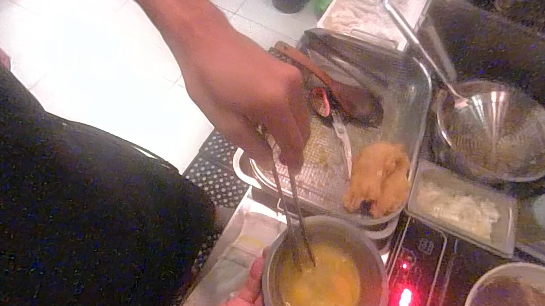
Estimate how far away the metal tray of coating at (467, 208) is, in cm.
50.7
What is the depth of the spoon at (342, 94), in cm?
63.7
